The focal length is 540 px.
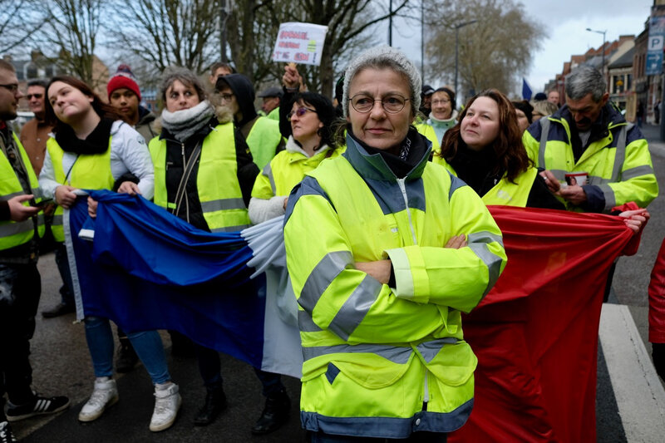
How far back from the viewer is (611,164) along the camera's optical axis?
3459 millimetres

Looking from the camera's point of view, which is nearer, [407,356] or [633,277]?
[407,356]

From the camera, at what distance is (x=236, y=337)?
3229mm

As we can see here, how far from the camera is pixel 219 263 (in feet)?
10.3

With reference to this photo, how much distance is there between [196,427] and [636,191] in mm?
3090

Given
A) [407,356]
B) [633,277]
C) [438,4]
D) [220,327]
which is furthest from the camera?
[438,4]

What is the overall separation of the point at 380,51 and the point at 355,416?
1224 millimetres

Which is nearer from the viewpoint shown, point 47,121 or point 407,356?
point 407,356

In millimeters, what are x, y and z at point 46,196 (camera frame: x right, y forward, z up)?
(-1942, 3668, 169)

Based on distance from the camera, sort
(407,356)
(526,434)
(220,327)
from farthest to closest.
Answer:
(220,327) → (526,434) → (407,356)

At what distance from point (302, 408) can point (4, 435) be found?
2203 millimetres

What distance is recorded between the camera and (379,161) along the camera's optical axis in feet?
5.82

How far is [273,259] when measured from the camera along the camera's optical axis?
9.63ft

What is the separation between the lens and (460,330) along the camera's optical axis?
191 centimetres

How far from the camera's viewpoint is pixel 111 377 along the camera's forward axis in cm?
369

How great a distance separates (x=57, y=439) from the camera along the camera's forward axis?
3330 millimetres

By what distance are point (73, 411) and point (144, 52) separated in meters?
22.9

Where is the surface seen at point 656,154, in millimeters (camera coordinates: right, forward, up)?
(11421, 19078, 2375)

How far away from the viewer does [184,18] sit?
22.8 m

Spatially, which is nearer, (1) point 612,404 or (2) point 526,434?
(2) point 526,434

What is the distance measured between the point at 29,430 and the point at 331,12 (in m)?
15.9

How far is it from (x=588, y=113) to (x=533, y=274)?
1403 millimetres

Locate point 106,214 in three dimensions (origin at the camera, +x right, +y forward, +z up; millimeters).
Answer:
(-1406, 3369, 47)
